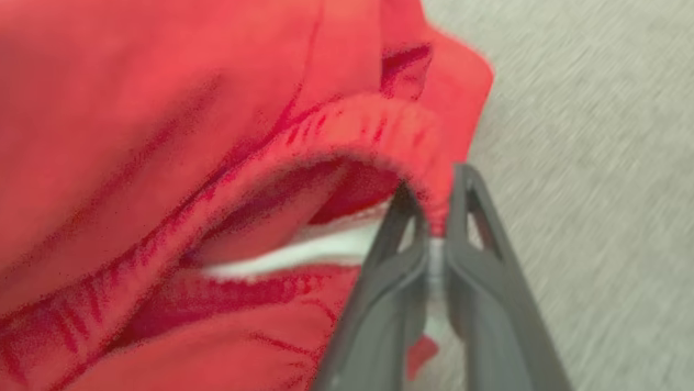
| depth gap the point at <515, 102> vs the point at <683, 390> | 69 millimetres |
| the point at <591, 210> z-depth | 154 millimetres |
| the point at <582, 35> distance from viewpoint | 217 millimetres |
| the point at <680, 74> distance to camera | 197 millimetres |
